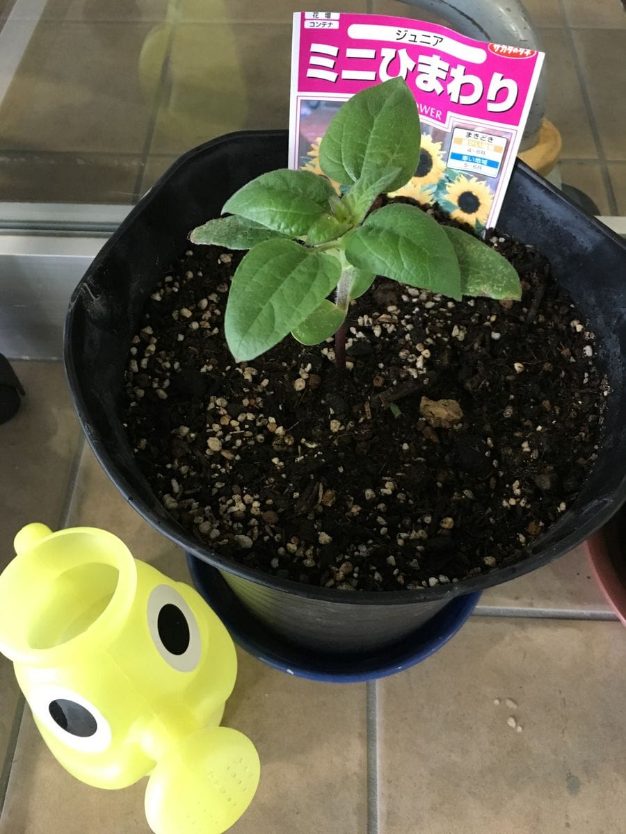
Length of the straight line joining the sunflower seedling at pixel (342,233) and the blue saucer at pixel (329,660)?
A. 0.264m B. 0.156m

A

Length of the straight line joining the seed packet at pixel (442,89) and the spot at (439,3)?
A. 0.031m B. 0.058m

B

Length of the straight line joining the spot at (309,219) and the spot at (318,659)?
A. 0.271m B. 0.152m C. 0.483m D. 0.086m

A

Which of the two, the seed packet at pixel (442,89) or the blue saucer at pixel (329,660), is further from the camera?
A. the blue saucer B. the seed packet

A

